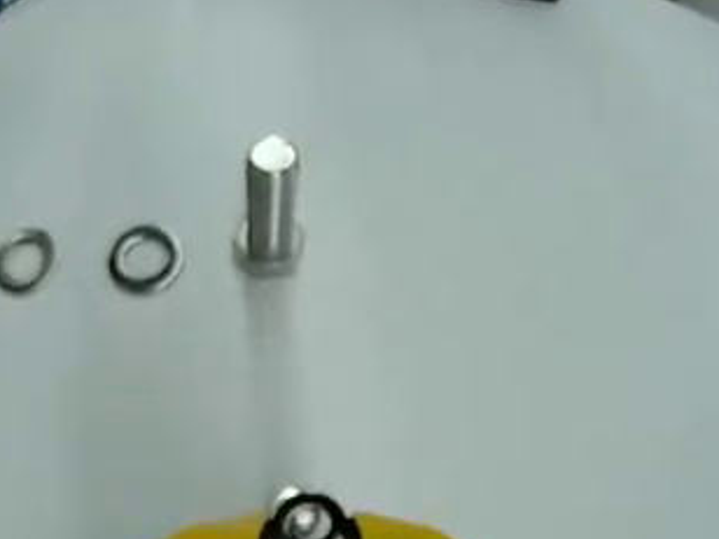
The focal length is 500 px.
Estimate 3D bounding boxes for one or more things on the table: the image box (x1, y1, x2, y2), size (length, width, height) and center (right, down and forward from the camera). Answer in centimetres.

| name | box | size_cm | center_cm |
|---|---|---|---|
| silver metal bolt | [236, 135, 303, 275] | [2.6, 2.1, 6.7] | [-3.6, -2.1, 19.7] |

